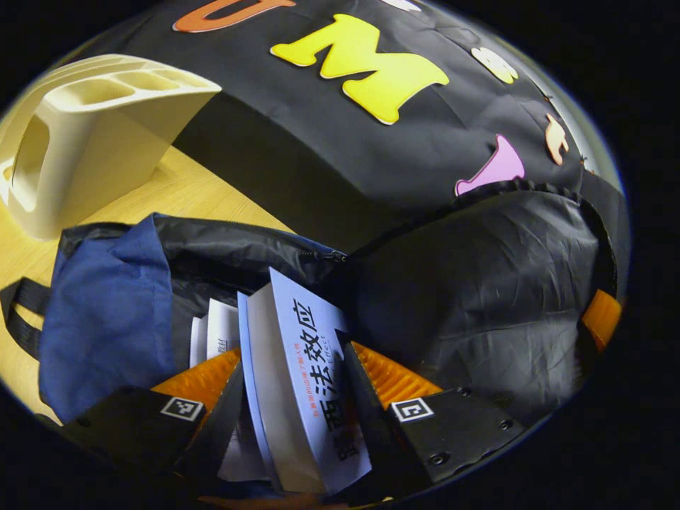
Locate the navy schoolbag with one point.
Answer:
(109, 312)

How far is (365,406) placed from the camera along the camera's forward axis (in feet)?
0.25

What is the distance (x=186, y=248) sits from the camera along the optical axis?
0.13m

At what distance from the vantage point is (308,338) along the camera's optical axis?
0.393 feet

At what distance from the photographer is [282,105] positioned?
343mm

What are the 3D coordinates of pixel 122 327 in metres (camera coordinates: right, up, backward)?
(-0.126, -0.050, -0.079)

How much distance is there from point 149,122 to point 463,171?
0.57 m

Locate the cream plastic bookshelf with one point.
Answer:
(80, 134)

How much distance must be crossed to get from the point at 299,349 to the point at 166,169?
0.38 meters

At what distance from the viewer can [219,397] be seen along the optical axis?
6.5cm

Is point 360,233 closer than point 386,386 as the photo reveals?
No

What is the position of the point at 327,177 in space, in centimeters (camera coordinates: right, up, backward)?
(-2.0, 17.8, -43.0)

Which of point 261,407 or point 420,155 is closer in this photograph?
point 261,407

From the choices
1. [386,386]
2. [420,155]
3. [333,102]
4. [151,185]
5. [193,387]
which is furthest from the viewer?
[420,155]

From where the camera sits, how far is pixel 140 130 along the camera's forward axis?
0.11 metres

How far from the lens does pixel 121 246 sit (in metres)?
0.10

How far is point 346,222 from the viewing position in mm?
494

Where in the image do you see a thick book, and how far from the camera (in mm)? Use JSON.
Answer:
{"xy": [307, 367], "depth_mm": 101}

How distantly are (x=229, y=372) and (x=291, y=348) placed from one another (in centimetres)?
3.7

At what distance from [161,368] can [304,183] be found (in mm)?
429
